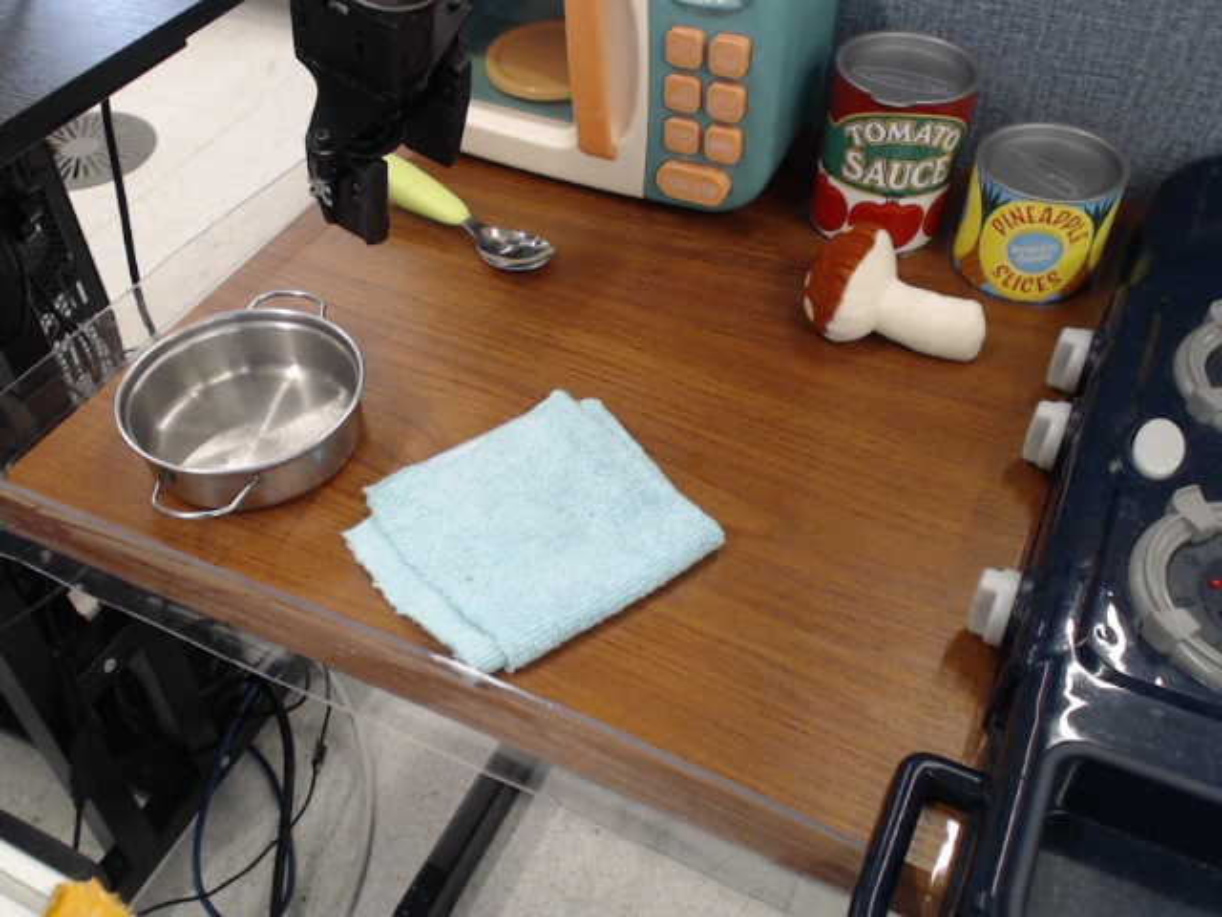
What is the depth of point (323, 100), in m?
0.431
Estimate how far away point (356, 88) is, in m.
0.436
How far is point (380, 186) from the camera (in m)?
0.449
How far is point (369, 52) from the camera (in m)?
0.420
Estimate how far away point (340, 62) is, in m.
0.431
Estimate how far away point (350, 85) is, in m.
0.437
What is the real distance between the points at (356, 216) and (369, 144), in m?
0.035
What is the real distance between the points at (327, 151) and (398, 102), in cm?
3.6
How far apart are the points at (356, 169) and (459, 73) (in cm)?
6.8
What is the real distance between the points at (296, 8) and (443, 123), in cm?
8.7
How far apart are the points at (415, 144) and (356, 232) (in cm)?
5.8
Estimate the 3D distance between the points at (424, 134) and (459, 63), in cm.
4.2
